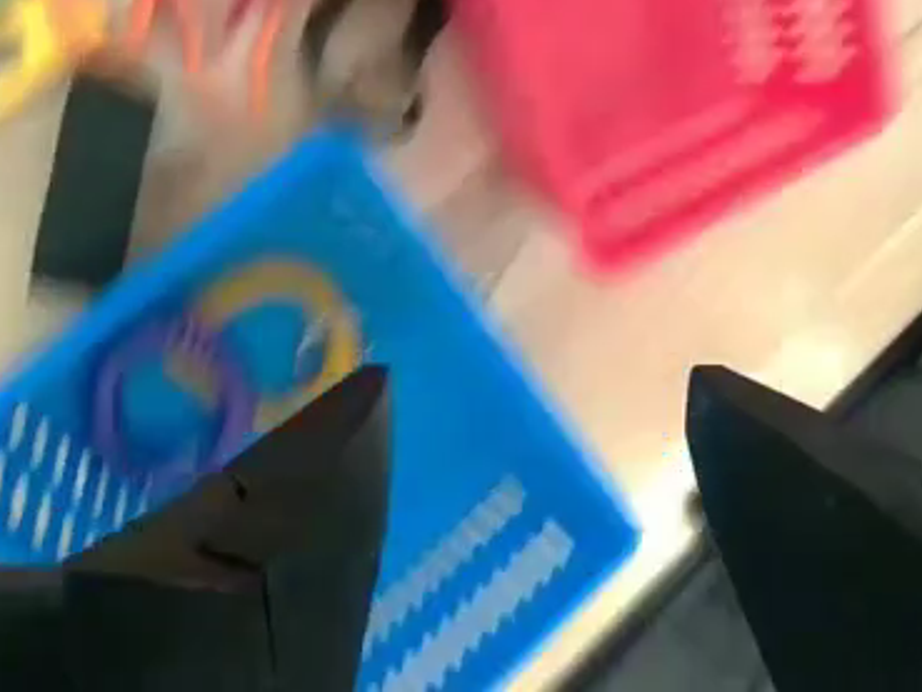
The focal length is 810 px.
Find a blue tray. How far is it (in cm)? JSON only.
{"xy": [441, 415], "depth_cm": 26.4}
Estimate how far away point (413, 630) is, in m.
0.246
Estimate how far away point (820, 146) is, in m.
0.236
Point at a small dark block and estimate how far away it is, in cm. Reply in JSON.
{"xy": [93, 181], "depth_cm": 19.1}
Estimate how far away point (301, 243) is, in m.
0.229
